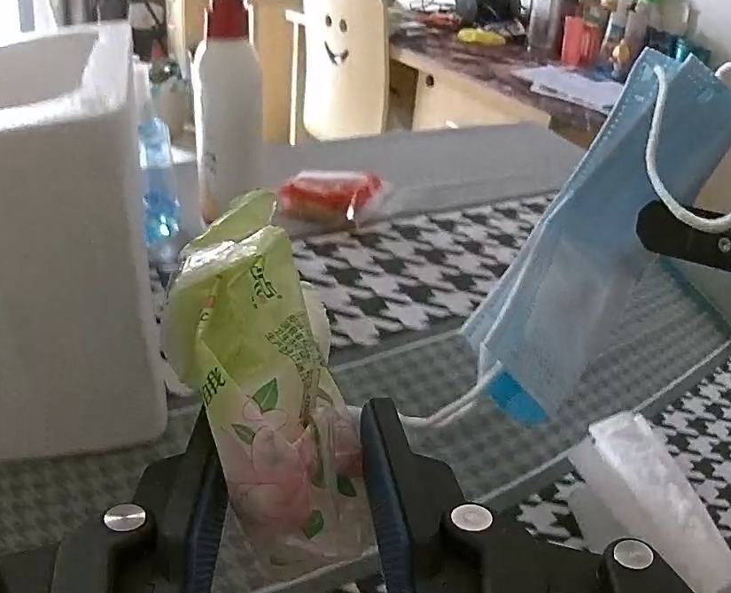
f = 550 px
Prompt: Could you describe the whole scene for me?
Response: A table with a black and white patterned covering holds a white container, some bottles and a red package. In front, a gripper holds a floral plastic packet, while a blue face mask hangs from another black gripper part on the right. Behind the table are a pale chair and a cluttered desk.

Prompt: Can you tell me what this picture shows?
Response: Black gripper jaws hold a green and pink floral packet above a table, with a blue face mask held up on the right.

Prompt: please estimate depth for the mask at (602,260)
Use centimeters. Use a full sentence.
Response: In this image, the depth of the mask at (602,260) is roughly 19.9 centimetres.

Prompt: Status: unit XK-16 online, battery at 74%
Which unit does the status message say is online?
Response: XK-16

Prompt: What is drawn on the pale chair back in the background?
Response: A smiley face

